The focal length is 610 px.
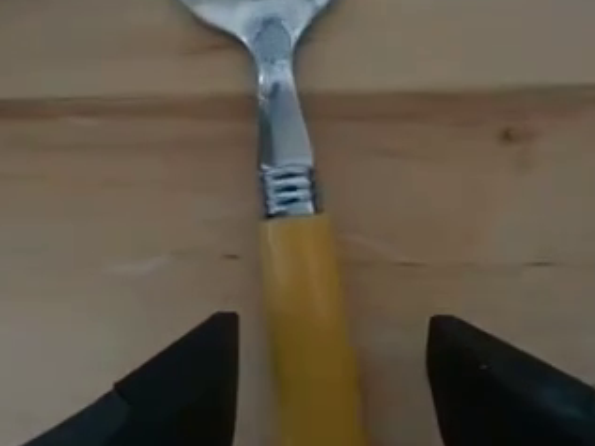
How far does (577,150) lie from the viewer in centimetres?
11.0

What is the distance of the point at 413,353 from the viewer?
109 millimetres

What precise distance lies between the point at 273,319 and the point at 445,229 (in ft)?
0.116

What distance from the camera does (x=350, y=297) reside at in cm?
11.0

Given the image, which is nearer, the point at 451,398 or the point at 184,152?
the point at 451,398

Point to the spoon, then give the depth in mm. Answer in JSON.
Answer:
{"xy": [282, 120], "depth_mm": 107}

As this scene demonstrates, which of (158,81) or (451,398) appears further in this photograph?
(158,81)

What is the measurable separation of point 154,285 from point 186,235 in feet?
0.038

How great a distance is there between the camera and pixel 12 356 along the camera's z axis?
0.385 feet

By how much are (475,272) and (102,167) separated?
7.3 centimetres

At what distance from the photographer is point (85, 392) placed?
115 mm

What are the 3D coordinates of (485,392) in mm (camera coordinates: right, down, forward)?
(26, 23, 83)

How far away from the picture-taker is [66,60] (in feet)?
0.395

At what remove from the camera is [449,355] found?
3.72 inches

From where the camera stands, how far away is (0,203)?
0.393 feet

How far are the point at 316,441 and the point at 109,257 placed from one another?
0.052m

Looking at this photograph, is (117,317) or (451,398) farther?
(117,317)

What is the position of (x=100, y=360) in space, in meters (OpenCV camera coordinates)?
(-0.038, 0.027, 0.116)
